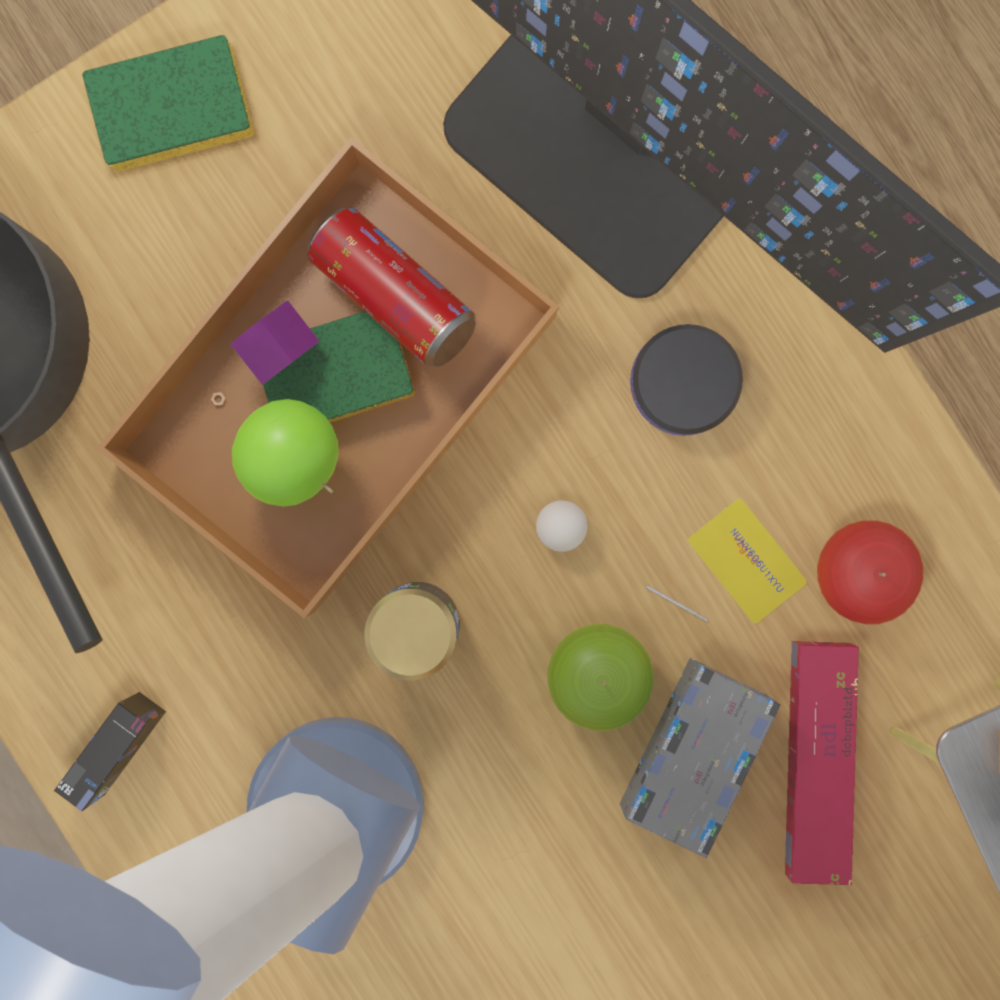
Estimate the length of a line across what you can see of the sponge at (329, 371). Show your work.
Real size ≈ 10.9 cm
Opposite edges: (265, 392), (401, 349)
Size in the image = √((401 − 265)² + (392 − 349)²) = 143 px
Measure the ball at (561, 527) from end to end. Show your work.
Real size ≈ 3.8 cm
Opposite edges: (561, 501), (561, 551)
Size in the image = 551 − 501 = 50 px
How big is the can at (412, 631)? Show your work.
Real size ≈ 7.0 cm
Opposite edges: (412, 582), (412, 679)
Size in the image = 679 − 582 = 97 px
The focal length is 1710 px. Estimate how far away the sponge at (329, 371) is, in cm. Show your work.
Distance from the camera = focal length × real size ÷ size in the image = 1710 × 10.9 ÷ 143 = 130.3 cm
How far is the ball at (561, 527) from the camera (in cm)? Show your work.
Distance from the camera = focal length × real size ÷ size in the image = 1710 × 3.8 ÷ 50 = 130.0 cm
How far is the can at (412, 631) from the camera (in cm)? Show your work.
Distance from the camera = focal length × real size ÷ size in the image = 1710 × 7.0 ÷ 97 = 123.4 cm
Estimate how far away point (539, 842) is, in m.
1.349
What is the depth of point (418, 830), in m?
1.317
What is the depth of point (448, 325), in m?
1.247
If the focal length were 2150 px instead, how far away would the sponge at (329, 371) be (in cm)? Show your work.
Distance from the camera = focal length × real size ÷ size in the image = 2150 × 10.9 ÷ 143 = 163.9 cm
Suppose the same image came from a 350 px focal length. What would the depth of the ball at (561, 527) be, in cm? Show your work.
Distance from the camera = focal length × real size ÷ size in the image = 350 × 3.8 ÷ 50 = 26.6 cm
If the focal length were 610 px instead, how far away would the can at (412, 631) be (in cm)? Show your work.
Distance from the camera = focal length × real size ÷ size in the image = 610 × 7.0 ÷ 97 = 44.0 cm
